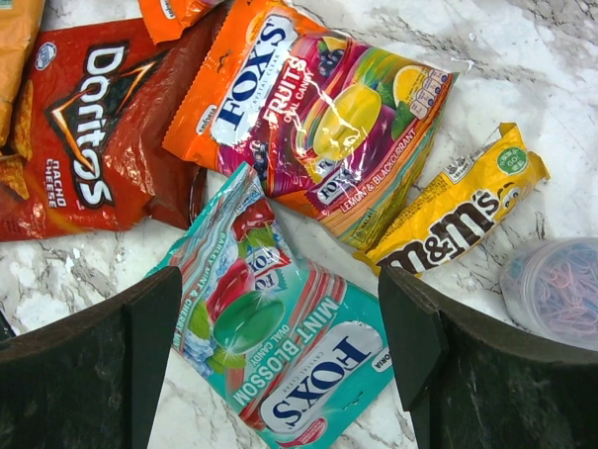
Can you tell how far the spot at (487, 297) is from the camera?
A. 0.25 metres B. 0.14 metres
A.

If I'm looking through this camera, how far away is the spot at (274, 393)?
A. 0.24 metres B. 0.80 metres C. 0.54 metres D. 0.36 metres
A.

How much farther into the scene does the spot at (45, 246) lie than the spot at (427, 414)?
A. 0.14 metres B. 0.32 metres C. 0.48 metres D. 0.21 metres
D.

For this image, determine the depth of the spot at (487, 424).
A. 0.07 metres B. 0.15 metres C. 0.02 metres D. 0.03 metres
A.

